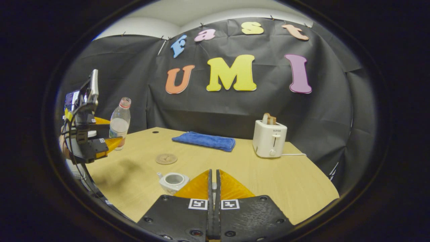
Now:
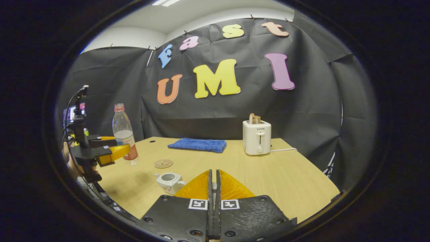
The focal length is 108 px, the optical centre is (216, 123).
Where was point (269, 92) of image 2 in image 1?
[286, 94]
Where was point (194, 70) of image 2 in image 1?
[208, 61]
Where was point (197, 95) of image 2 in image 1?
[208, 88]
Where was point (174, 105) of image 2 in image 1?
[182, 96]
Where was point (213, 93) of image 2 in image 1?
[227, 88]
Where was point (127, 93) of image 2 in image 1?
[135, 80]
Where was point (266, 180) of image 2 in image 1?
[278, 186]
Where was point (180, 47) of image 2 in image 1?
[195, 39]
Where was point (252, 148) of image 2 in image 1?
[265, 150]
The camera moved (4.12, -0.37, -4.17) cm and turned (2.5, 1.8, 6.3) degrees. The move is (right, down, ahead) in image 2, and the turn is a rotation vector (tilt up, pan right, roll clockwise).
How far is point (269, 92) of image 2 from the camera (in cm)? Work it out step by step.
Match in image 1: (286, 94)
Lens distortion: too large to triangulate
Depth by eye ≈ 55.2 cm
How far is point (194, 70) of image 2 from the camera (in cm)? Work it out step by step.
Match in image 1: (208, 61)
Lens distortion: too large to triangulate
Depth by eye ≈ 75.4 cm
